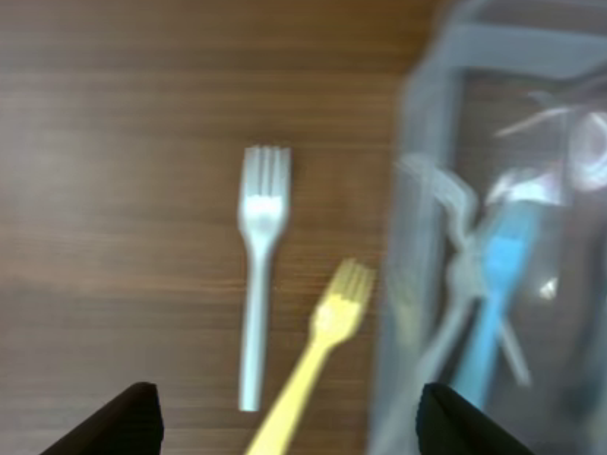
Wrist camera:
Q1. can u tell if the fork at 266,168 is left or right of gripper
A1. left

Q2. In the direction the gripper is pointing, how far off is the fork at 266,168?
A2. 211 mm

